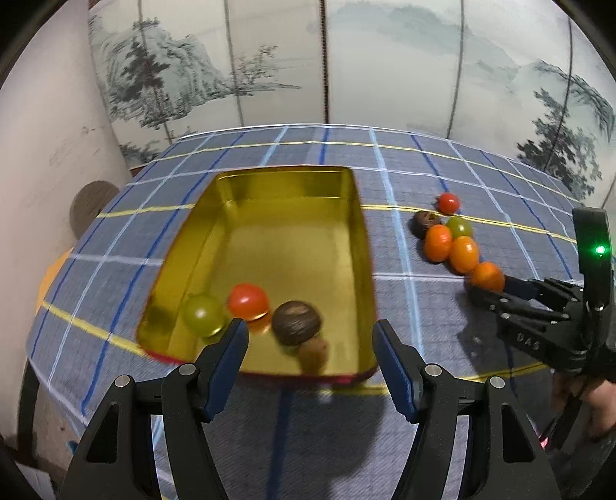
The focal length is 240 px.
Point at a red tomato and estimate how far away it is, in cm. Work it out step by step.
Pixel: (247, 301)
Opposite edges: (229, 295), (269, 309)
Span in pixels = sqrt((269 - 229)**2 + (309 - 295)**2) = 42 px
Actual span ~ 3.4 cm
Distance = focal length * actual span / span in pixels = 240 * 3.4 / 42 = 19.4 cm
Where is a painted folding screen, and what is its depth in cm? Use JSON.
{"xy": [347, 69], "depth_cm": 62.9}
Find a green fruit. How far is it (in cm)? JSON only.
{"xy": [202, 314], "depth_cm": 17.0}
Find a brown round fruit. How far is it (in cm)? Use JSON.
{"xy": [295, 322], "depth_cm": 16.7}
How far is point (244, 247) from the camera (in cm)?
25.5
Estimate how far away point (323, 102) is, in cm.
75.2
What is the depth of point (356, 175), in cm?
34.6
